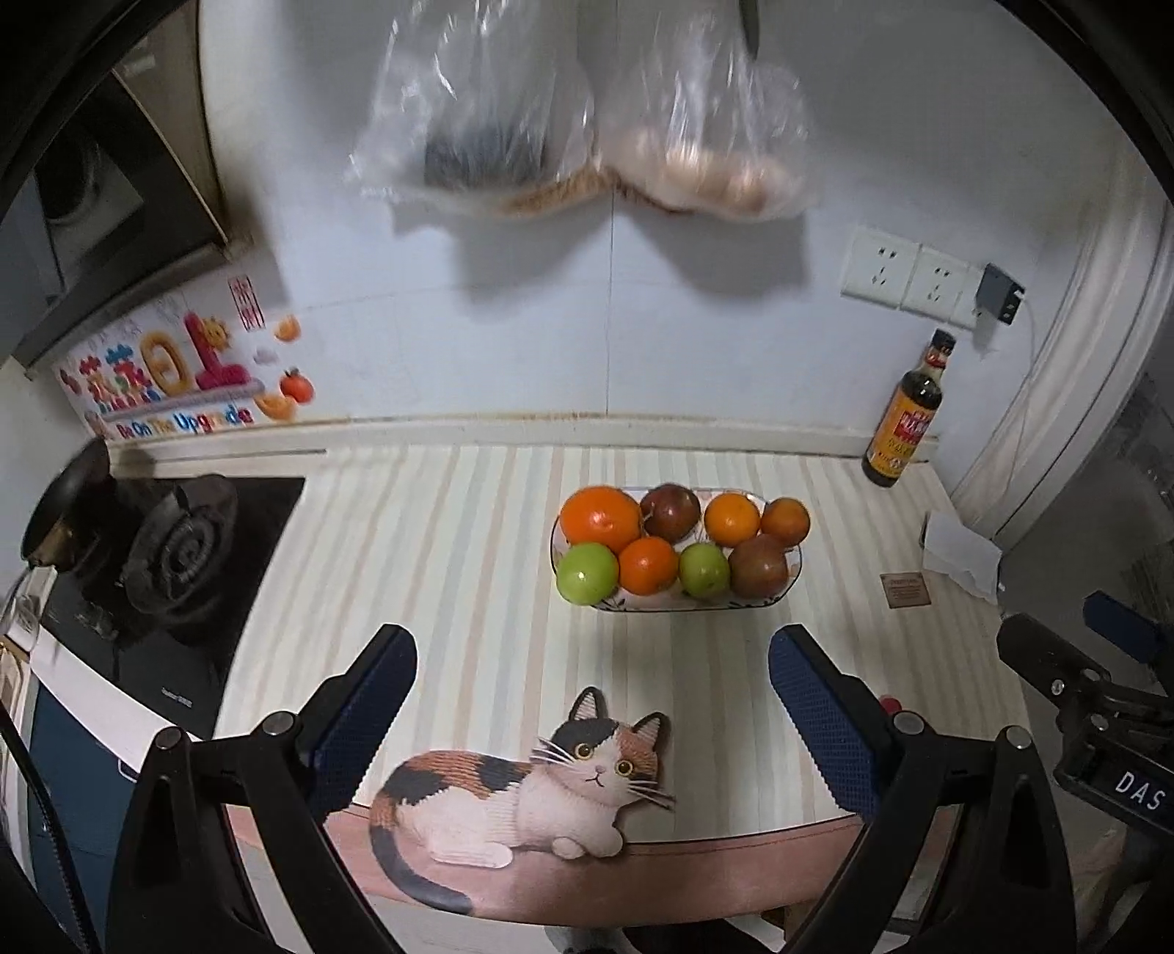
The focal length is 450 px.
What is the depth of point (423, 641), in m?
0.419
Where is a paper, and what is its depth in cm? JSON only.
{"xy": [968, 558], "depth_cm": 44.6}
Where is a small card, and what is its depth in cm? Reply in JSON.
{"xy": [907, 591], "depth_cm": 44.7}
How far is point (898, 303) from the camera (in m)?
0.405
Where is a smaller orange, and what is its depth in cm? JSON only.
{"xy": [650, 561], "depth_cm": 41.4}
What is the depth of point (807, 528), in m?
0.439
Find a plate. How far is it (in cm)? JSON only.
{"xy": [674, 601], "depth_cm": 43.7}
